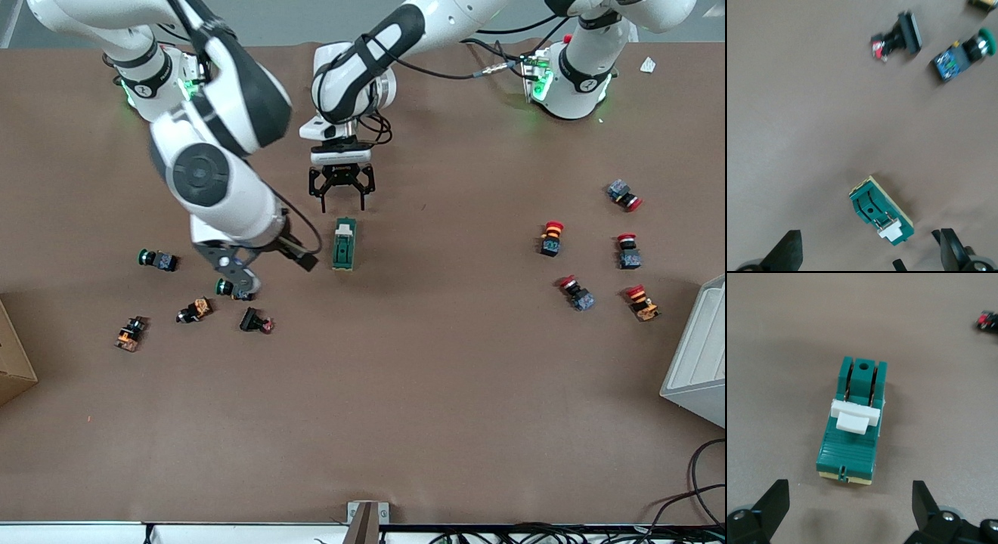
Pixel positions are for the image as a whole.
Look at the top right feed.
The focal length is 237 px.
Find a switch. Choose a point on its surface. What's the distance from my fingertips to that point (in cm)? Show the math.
Where the fingertips would meet: pixel (871, 233), depth ~ 16.4 cm
Switch: pixel (880, 211), depth ~ 35.5 cm
Ahead = object depth - fingertip depth = 35.5 - 16.4 = 19.1 cm
Right of the fingertips ~ 0.1 cm
Down from the fingertips ~ 3.6 cm
Straight-line distance = sqrt(ahead**2 + right**2 + down**2) = sqrt(19.1**2 + 0.1**2 + 3.6**2) = 19.4 cm
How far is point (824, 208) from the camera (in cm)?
40.2
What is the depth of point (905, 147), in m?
0.371
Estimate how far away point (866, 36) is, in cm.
31.9
